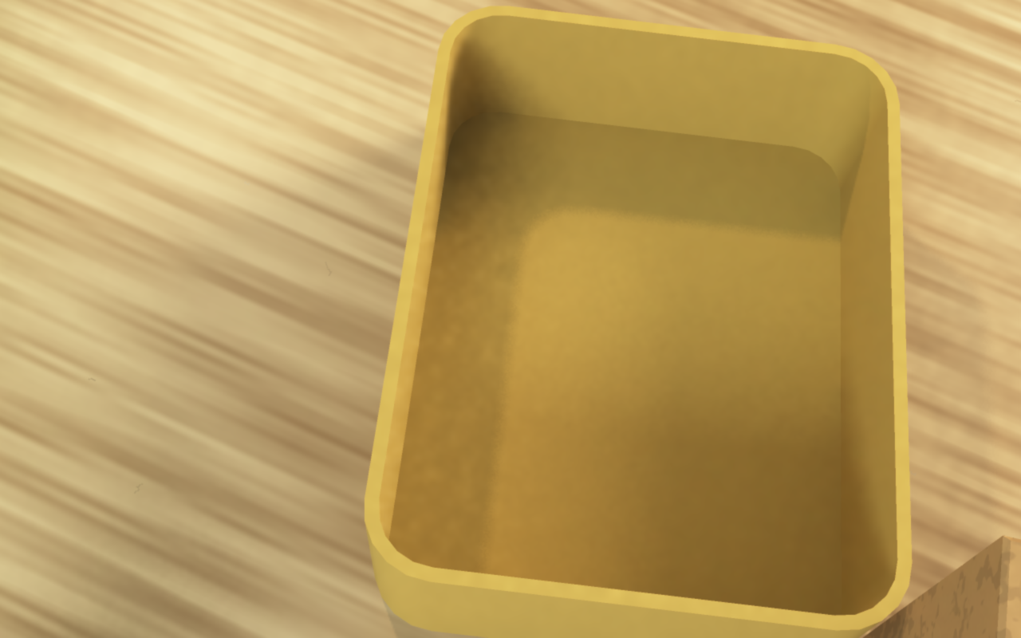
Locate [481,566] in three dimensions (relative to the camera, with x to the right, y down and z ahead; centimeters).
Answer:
(-0.5, 4.6, 24.3)

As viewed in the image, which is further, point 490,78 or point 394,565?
point 490,78

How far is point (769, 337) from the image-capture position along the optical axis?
266 millimetres

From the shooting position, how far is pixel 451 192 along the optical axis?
277 mm

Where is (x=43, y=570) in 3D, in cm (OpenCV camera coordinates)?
(-8.7, 4.7, 24.2)

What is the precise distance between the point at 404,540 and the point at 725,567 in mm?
60

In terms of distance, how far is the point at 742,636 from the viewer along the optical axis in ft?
0.715

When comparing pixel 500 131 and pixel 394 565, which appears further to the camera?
pixel 500 131

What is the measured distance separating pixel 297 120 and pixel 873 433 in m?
0.140

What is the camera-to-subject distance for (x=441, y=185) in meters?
0.273

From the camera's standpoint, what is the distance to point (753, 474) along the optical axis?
0.253 metres

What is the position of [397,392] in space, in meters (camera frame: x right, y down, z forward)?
(-0.019, 0.013, 0.225)

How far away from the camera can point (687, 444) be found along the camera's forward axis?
0.837 ft

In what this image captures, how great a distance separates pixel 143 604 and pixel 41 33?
13.5cm

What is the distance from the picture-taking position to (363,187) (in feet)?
0.920

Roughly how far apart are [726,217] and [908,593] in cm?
8.5

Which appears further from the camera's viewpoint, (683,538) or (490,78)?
(490,78)

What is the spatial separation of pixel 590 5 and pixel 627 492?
0.120 metres

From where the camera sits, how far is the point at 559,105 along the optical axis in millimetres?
282

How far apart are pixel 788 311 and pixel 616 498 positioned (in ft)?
0.181

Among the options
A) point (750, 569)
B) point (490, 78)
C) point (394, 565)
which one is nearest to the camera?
point (394, 565)

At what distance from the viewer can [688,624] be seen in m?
0.214

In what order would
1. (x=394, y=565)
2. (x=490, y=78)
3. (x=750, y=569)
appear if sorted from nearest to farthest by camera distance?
(x=394, y=565) < (x=750, y=569) < (x=490, y=78)
